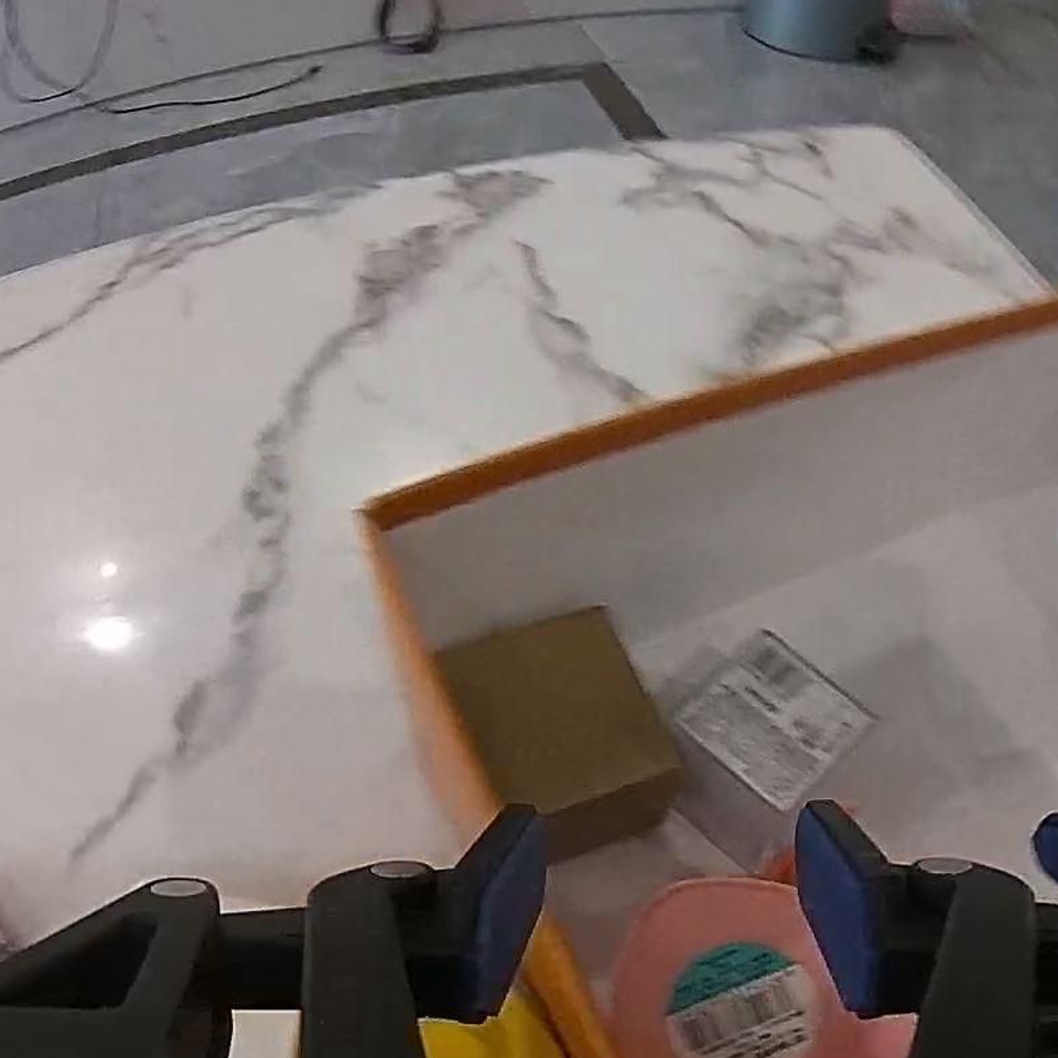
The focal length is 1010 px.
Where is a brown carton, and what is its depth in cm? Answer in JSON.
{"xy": [557, 720], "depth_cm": 27.4}
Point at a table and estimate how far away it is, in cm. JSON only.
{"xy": [58, 498], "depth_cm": 35.9}
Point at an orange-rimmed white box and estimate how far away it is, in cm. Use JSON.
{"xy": [948, 349], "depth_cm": 29.2}
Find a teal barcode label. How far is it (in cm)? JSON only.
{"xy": [732, 989], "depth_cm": 19.5}
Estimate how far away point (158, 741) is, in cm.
30.5
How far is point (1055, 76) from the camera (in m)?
1.616
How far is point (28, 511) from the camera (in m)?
0.354
